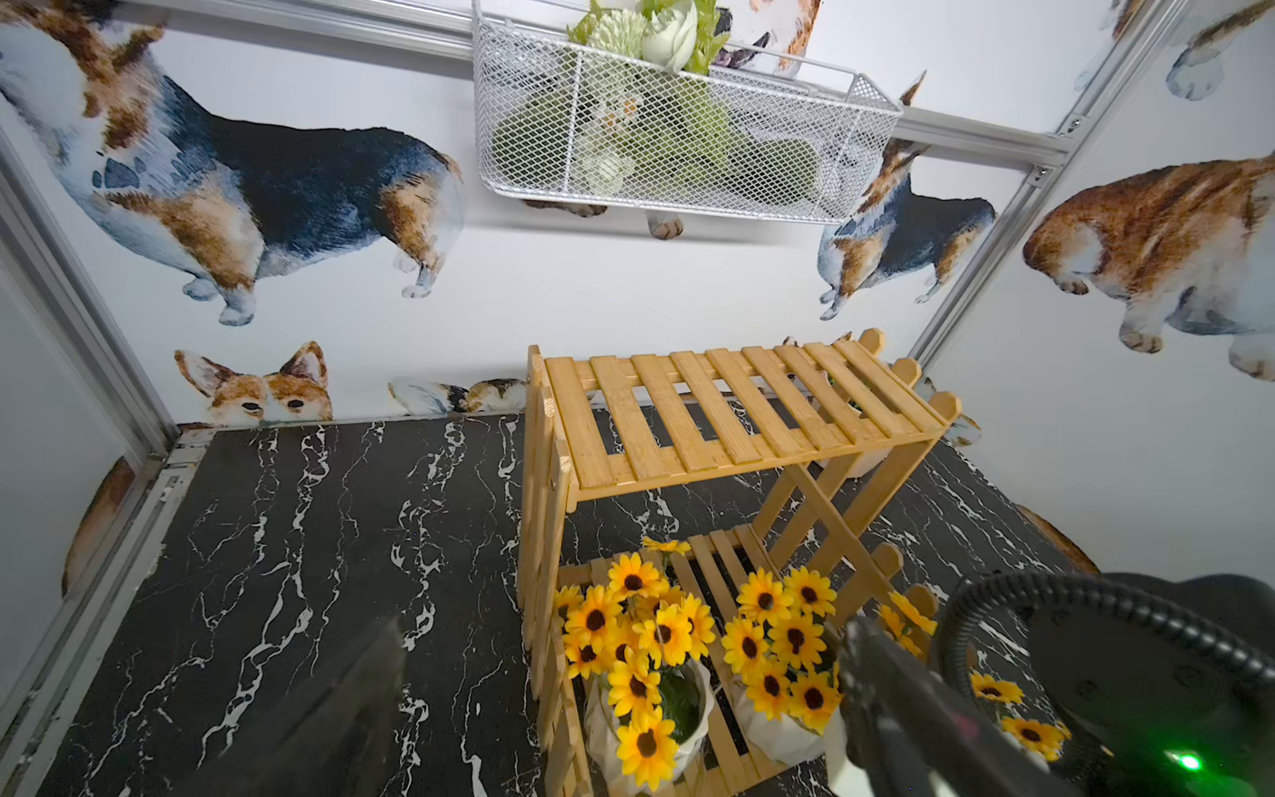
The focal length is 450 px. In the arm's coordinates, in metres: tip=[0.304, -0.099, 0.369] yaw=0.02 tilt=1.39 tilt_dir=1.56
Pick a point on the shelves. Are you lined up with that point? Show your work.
Shelves: pixel (723, 412)
Spot straight below the gripper: below the image
Error right in the image ~ 0.077 m
Error up in the image ~ 0.170 m
Image right, in the arm's axes = (cos(yaw), sin(yaw)) = (cos(0.02), sin(0.02)) = (1.000, 0.020)
Image up, in the arm's axes = (-sin(yaw), cos(yaw)) = (-0.020, 1.000)
Move = error right * image right + error up * image up = 0.077 * (1.000, 0.020) + 0.170 * (-0.020, 1.000) = (0.074, 0.172) m
New position = tip + move = (0.304, -0.099) + (0.074, 0.172) = (0.378, 0.073) m
Distance to move = sqrt(0.074**2 + 0.172**2) = 0.187 m
Lined up (within 0.02 m)? 0.187 >= 0.02, so no
